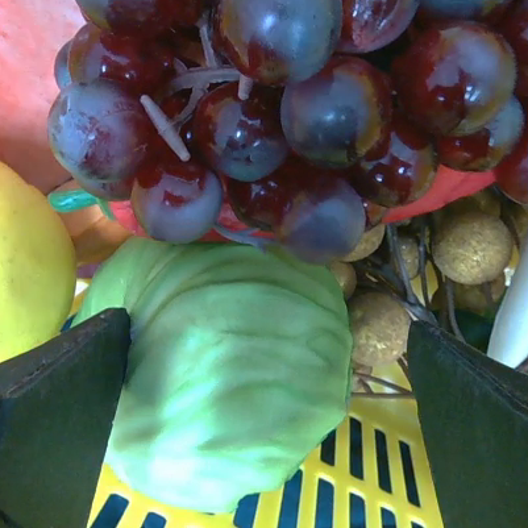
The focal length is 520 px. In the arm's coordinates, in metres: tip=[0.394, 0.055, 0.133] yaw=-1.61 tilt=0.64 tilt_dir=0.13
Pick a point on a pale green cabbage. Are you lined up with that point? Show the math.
Pale green cabbage: pixel (238, 378)
Spot straight below the gripper: (266, 325)
Offset right in the image: about -0.004 m
Offset up in the image: about -0.007 m
Image right, in the arm's axes = (cos(yaw), sin(yaw)) = (cos(-1.61), sin(-1.61)) = (-0.039, -0.999)
Image up, in the arm's axes = (-sin(yaw), cos(yaw)) = (0.999, -0.039)
Move = offset right * image right + offset up * image up = -0.004 * (-0.039, -0.999) + (-0.007) * (0.999, -0.039) = (-0.007, 0.004) m
New position = tip + move = (0.394, 0.055) + (-0.007, 0.004) = (0.387, 0.059) m
Length of the move = sqrt((-0.007)^2 + 0.004^2) = 0.008 m
Lined up (within 0.02 m)? 0.008 < 0.02, so yes
